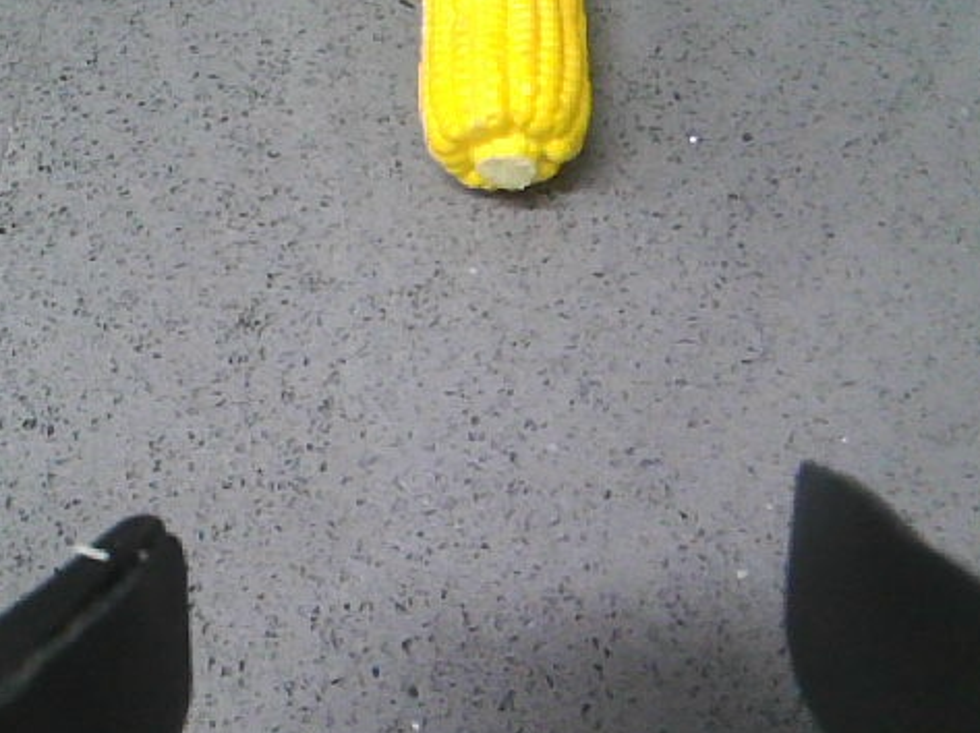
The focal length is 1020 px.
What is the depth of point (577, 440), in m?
0.283
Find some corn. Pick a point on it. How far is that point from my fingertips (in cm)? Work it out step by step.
Where the fingertips would meet: at (500, 583), depth ≈ 11.7 cm
Corn: at (506, 77), depth ≈ 29.2 cm
Forward = object depth − fingertip depth = 29.2 − 11.7 = 17.5 cm
Right of the fingertips ≈ 0.6 cm
Down from the fingertips ≈ -9.7 cm
Total distance = √(forward² + right² + down²) = √(17.5² + 0.6² + (-9.7)²) = 20.0 cm
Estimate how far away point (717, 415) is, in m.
0.287
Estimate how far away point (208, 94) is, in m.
0.341
